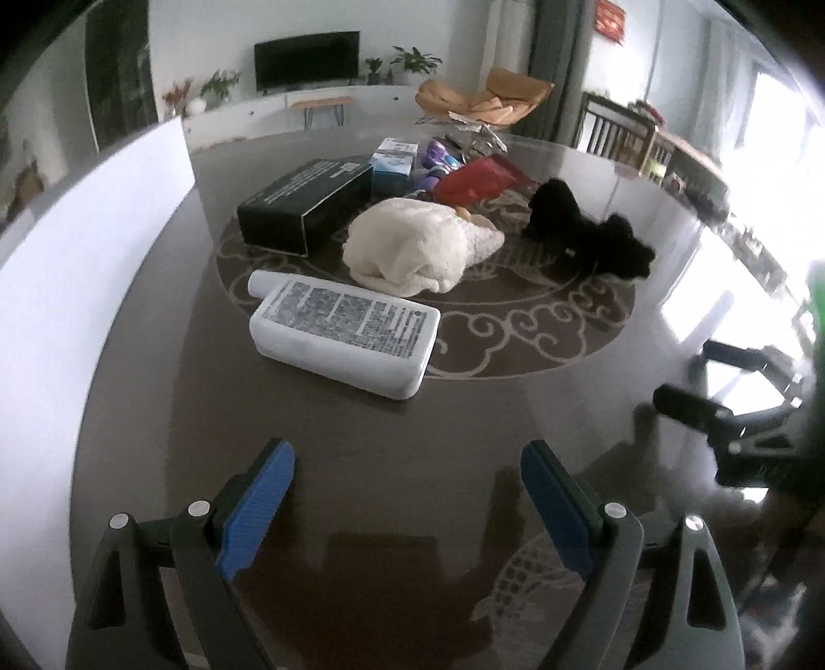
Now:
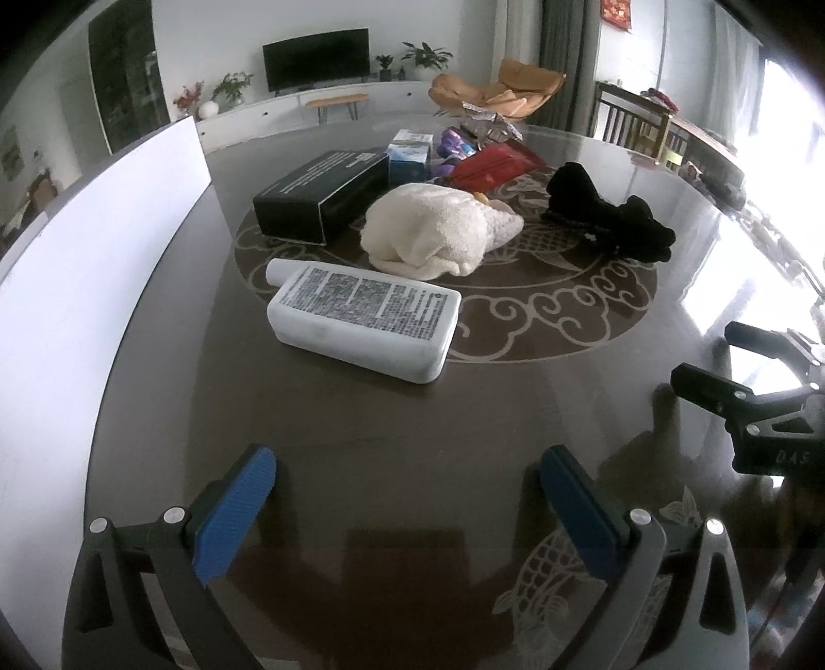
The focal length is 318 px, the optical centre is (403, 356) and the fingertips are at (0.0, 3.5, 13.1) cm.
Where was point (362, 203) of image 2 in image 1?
[345, 214]
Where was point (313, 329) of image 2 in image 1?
[294, 344]
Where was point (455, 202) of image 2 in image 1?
[437, 220]
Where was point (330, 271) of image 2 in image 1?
[312, 286]
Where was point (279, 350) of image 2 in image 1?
[259, 363]
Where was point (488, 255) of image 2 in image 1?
[467, 271]
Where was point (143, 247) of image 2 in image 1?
[126, 251]
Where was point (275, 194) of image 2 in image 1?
[258, 203]
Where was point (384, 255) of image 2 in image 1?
[365, 270]
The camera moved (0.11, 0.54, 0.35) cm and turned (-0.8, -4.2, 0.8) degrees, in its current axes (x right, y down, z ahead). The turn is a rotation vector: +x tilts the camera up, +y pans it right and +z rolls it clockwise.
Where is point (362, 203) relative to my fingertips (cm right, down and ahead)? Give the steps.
Same point in image 1: (345, 214)
Lens distortion: small
Corrected for the turn = (345, 214) rotated by (0.8, 4.2, -0.8) degrees = (367, 211)
Parallax in y = 211 - 203 = 8 px, too small to triangulate
Estimated depth: about 21.8 cm
Right of the camera: about -3.1 cm
Down from the camera: about -11.5 cm
From the fingertips = (right, down, depth) - fingertips = (-3.1, -11.5, 21.8) - (0.0, 3.5, 13.1) = (-3.1, -15.0, 8.7) cm
Is that point where the fingertips would close? no
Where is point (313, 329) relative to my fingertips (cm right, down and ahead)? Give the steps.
Same point in image 1: (294, 344)
Lens distortion: small
Corrected for the turn = (294, 344) rotated by (0.8, 4.2, -0.8) degrees = (319, 341)
Parallax in y = 341 - 329 = 12 px
Pixels from centre = 341 - 356 = -15 px
Depth = (focal length * move down - pixels from centre * move ahead) / parallax = (318 * 0.54 - (-15) * 0.35) / 12 = (171.72 - (-5.25)) / 12 = 176.97 / 12 = 14.7 cm
Right of the camera = (x - centre x) * depth / focal length = (313 - 403) * 14.7 / 318 = -4.2 cm
Down from the camera = (y - centre y) * depth / focal length = (329 - 356) * 14.7 / 318 = -1.2 cm
From the fingertips = (right, down, depth) - fingertips = (-4.2, -1.2, 14.7) - (0.0, 3.5, 13.1) = (-4.2, -4.7, 1.6) cm
Is that point where the fingertips would close? no
